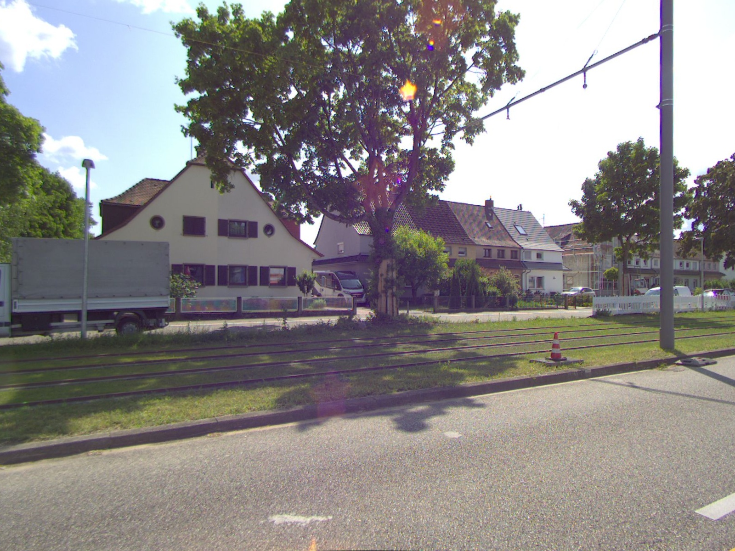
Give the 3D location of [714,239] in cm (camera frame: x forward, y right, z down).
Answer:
(3375, 2613, -257)

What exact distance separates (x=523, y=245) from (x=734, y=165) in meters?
18.3

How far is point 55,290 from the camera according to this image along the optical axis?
40.2 ft

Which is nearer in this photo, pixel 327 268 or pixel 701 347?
pixel 701 347

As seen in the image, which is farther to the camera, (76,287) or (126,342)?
(76,287)

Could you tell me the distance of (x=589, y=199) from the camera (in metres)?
26.0

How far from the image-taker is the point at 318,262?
43110 mm

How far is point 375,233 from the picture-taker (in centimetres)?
1811

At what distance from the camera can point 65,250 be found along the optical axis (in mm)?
12420

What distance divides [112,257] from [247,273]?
15.8 meters

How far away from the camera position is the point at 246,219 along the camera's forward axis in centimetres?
2881

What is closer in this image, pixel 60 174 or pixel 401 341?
pixel 401 341

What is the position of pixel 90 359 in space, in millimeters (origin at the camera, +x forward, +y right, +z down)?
(9370, -5692, 1656)

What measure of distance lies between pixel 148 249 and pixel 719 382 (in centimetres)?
1385

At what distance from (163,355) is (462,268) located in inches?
1034

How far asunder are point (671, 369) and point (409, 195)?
12.7 meters

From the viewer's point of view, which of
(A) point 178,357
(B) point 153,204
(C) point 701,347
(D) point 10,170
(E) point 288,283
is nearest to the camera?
(A) point 178,357

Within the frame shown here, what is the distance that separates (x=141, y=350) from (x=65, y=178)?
124ft

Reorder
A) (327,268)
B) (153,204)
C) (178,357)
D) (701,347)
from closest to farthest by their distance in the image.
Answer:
(178,357) → (701,347) → (153,204) → (327,268)

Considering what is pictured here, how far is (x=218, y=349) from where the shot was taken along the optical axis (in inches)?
422

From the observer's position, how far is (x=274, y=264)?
1176 inches

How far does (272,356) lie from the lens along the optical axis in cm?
977

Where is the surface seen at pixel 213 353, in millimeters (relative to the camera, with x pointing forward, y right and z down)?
(10053, -3414, 1661)
